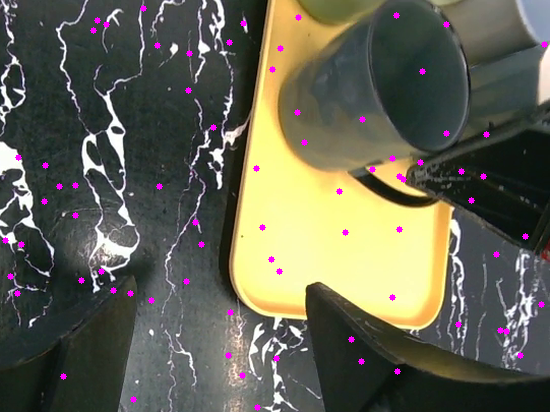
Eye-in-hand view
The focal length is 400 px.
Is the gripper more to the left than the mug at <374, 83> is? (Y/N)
Y
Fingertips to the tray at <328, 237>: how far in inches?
about 6.9 inches
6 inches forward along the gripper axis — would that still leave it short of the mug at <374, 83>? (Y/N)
N
